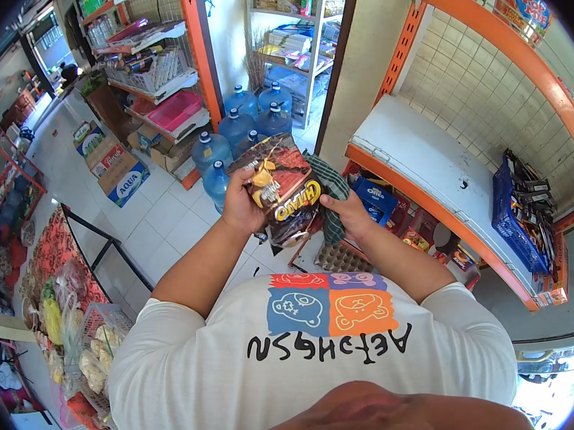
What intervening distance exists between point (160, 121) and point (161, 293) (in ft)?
4.504

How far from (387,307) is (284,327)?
12.5 cm

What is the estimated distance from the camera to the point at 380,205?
770 mm

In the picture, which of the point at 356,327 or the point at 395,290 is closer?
the point at 356,327

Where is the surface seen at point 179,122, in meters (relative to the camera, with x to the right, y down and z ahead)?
(-0.737, -0.645, 1.293)

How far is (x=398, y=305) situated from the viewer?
230 millimetres

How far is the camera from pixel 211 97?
4.150 ft

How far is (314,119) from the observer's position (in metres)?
1.965

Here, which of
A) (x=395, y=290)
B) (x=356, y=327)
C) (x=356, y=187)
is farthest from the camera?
(x=356, y=187)

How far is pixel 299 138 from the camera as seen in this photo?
2.043 metres

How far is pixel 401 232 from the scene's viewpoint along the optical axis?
82.7cm

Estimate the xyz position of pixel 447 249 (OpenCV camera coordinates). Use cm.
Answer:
(64.7, 13.3, 70.5)

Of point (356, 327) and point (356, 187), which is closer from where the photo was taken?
point (356, 327)

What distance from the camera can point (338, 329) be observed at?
0.213m

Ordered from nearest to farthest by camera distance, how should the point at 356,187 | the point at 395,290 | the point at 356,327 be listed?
the point at 356,327 → the point at 395,290 → the point at 356,187

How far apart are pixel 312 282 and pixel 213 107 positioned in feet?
4.753

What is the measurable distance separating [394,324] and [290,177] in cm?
25.6

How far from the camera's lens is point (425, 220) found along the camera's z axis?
893 millimetres

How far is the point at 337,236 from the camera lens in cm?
40.3

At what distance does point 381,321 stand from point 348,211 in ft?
0.671

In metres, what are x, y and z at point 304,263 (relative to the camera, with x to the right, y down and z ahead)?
(0.111, 0.298, 1.339)

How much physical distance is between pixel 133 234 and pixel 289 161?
180.8 centimetres
